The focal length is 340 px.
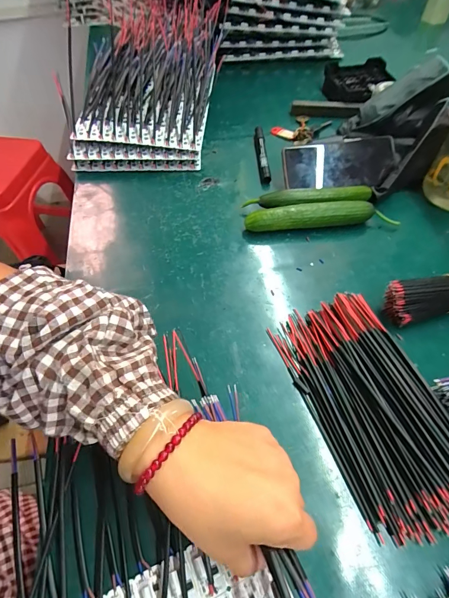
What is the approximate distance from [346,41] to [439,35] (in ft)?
0.921

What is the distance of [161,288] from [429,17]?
41.03 inches

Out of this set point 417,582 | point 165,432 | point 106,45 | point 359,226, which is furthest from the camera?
point 106,45

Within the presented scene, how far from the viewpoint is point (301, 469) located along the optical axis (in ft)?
0.952

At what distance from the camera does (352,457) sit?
0.293 m

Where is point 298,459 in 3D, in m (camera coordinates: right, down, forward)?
(0.065, 0.140, 0.295)

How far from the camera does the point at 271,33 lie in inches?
28.07

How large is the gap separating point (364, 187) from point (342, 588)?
1.449 ft

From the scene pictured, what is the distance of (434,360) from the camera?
349 mm

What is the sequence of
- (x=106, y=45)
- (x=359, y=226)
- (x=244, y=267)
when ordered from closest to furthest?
(x=244, y=267), (x=359, y=226), (x=106, y=45)

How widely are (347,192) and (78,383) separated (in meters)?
0.413

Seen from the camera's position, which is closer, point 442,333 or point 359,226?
point 442,333

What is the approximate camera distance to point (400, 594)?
0.801ft

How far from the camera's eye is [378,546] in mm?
261

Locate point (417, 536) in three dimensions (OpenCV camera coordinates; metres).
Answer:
(0.149, 0.183, 0.261)

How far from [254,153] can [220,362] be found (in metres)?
0.374

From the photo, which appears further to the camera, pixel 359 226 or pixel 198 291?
pixel 359 226

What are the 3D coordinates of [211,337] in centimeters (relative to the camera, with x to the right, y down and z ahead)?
(-1.4, 4.1, 36.1)

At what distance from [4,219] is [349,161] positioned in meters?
1.019

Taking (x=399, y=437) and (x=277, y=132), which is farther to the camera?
(x=277, y=132)

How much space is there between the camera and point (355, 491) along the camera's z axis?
282 mm

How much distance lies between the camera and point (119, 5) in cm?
84.9

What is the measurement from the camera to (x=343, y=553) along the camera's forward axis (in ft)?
0.843
